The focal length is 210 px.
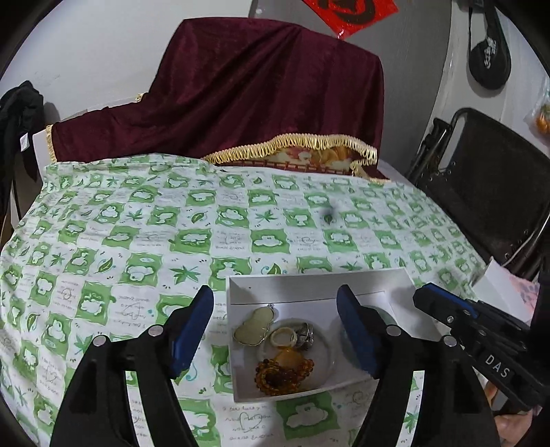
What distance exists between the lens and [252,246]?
24.5 cm

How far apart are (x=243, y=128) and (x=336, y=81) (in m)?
0.200

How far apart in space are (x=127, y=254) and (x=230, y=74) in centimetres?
31.0

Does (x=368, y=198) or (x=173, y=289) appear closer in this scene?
(x=173, y=289)

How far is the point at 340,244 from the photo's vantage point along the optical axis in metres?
0.273

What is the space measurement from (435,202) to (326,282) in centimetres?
66.3

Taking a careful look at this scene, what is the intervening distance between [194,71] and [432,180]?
78.0 centimetres

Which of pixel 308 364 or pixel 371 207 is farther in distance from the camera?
pixel 371 207

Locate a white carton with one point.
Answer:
(495, 285)

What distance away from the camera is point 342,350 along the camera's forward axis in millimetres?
165

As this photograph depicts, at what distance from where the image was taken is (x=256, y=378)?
0.397 ft

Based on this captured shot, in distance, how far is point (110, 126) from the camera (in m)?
0.248

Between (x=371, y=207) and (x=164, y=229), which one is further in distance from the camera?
(x=371, y=207)

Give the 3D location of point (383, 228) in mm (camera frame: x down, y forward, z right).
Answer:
(-9, 323, 181)

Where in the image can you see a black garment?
(17, 117)

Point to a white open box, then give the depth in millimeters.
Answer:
(309, 285), 183 millimeters

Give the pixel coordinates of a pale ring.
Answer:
(284, 338)

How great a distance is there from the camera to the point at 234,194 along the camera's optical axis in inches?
12.56

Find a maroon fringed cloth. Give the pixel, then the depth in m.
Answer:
(258, 93), 0.309 m

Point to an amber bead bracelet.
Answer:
(282,373)

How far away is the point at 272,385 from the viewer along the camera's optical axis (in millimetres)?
118

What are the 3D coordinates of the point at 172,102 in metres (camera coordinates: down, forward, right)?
(-0.212, 0.263, -0.166)

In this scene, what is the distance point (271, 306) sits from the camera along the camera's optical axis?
187 mm
